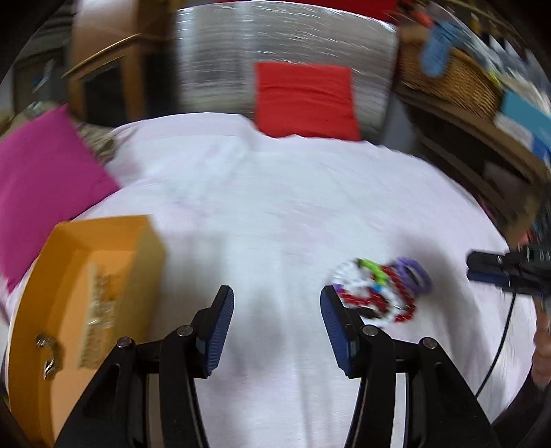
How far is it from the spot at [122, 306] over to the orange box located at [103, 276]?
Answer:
Approximately 12 cm
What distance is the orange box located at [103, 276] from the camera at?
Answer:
Approximately 20 cm
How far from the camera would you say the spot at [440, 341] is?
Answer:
Approximately 16 cm
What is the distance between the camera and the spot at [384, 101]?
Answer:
Approximately 76 cm
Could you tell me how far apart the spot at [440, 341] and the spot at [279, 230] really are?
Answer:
Approximately 25 cm
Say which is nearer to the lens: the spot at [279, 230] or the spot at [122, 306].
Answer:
The spot at [122, 306]
